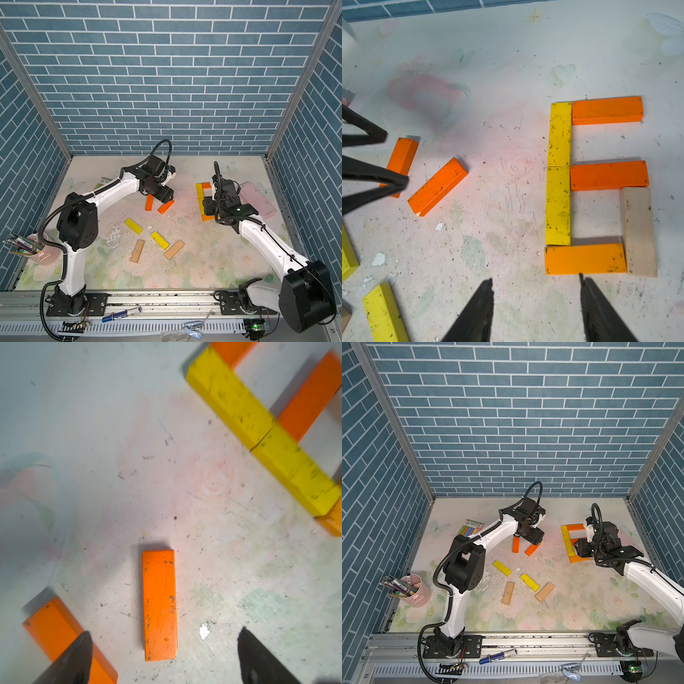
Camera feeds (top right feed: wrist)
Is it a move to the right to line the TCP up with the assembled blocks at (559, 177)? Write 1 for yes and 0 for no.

1

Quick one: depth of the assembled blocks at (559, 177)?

Approximately 246 mm.

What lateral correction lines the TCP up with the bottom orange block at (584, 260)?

58 mm to the right.

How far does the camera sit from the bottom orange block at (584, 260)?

Approximately 214 mm.

